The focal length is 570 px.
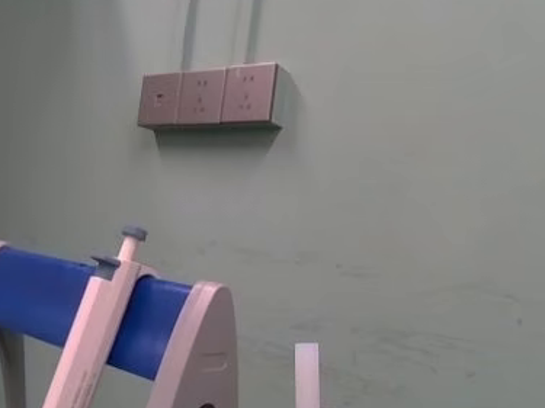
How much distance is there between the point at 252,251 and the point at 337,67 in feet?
0.954

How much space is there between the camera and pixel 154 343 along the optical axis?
39.1 cm

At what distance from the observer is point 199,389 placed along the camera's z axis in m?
0.370

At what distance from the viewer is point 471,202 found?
0.687 metres

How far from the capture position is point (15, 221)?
1.147 m

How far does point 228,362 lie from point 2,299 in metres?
0.239

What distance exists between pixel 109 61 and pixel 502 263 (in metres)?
0.780

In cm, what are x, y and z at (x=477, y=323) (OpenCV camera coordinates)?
(23.8, 13.9, 66.0)

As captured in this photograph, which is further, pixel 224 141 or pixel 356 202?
pixel 224 141

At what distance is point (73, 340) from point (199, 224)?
1.692ft

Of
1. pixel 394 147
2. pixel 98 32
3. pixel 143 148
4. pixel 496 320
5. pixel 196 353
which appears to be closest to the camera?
pixel 196 353

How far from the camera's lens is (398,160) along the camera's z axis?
0.743 meters

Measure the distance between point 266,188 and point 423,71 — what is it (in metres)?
0.270

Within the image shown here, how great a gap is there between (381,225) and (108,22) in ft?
2.248

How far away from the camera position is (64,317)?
453 millimetres

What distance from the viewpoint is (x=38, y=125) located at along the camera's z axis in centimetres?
115.9

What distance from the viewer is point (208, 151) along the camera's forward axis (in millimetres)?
913

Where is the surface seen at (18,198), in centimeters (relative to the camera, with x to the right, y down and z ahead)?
(-51.6, -1.1, 115.6)

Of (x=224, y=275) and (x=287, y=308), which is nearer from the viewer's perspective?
(x=287, y=308)

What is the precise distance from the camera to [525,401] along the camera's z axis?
2.029 feet

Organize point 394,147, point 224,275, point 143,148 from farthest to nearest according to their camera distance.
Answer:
point 143,148 > point 224,275 > point 394,147

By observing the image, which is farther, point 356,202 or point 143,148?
point 143,148

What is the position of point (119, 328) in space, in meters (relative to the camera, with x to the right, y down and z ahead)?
(-0.110, 0.090, 0.409)
